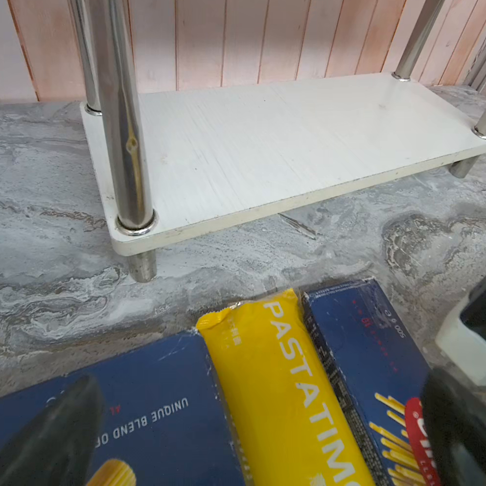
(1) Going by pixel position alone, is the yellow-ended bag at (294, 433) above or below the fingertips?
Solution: In the shot, the yellow-ended bag at (294, 433) is below the fingertips.
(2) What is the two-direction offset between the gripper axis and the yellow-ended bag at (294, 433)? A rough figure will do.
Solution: 2cm to the right and 13cm down, roughly.
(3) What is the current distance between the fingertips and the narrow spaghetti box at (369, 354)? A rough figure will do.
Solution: It's 17cm.
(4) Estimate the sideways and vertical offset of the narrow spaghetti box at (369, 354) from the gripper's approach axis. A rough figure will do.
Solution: Move 8cm to the right and 11cm down.
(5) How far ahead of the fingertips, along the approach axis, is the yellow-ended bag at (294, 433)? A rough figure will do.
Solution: I'd say 6cm.
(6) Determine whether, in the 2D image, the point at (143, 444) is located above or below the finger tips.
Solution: The point at (143, 444) appears below the finger tips in the 2D image.
